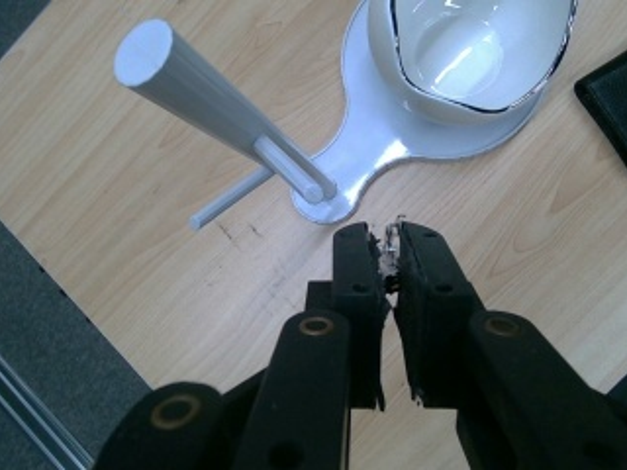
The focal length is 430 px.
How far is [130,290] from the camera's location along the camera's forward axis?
15.63 inches

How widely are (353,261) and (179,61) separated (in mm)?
72

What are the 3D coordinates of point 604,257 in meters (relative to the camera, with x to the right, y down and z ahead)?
(0.231, 0.018, 0.321)

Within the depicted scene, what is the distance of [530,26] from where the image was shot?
0.30m

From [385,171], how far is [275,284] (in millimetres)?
135

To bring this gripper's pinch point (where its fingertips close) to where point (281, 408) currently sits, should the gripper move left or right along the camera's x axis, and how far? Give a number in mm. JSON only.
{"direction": "left", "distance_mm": 21}

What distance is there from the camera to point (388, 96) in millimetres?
346

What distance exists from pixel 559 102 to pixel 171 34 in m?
0.33

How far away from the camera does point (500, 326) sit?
0.07 m

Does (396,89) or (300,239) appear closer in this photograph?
(396,89)

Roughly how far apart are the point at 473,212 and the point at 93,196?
0.34 metres

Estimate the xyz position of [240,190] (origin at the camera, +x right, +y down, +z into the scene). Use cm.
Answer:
(-3.7, -2.3, 22.1)

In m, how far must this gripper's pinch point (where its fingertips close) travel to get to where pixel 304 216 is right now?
0.25

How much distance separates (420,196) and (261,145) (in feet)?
0.69

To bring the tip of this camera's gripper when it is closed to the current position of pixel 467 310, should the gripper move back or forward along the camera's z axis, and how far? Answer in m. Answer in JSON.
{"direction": "back", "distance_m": 0.035}

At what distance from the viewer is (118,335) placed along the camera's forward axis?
39.7 centimetres

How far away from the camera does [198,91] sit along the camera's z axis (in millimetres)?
128

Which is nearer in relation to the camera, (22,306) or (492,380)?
(492,380)

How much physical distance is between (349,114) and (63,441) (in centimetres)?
118.8

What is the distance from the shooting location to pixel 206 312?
0.38 m

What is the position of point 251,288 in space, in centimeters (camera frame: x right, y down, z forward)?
(-5.3, 4.7, 37.4)

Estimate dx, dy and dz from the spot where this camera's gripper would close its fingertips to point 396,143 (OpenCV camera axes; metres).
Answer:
(0.051, -0.082, 0.231)

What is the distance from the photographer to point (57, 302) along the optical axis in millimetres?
1123

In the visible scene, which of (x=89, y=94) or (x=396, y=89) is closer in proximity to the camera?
(x=396, y=89)

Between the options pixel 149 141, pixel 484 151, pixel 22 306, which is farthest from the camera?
pixel 22 306

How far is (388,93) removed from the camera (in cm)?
34.6

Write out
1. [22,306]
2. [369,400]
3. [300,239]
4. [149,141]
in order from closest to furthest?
[369,400] < [300,239] < [149,141] < [22,306]
